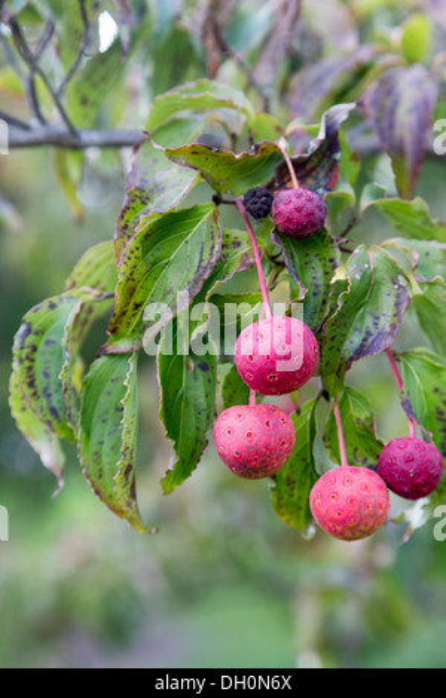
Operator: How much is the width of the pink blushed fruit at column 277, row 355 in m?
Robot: 0.020 metres
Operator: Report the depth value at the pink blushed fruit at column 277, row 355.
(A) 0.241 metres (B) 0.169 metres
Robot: A
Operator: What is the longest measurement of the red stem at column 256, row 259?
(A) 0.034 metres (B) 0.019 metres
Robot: A
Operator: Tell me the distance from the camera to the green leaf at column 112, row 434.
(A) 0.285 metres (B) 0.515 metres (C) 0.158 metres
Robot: A
